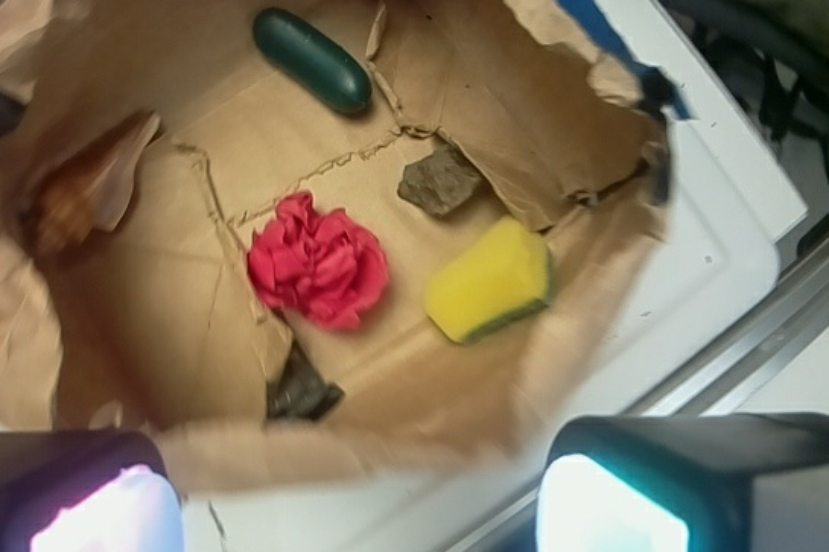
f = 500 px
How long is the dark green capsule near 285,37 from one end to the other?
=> 0.074 m
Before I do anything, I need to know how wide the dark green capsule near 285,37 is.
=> 0.026 m
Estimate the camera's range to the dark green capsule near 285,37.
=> 0.255 m
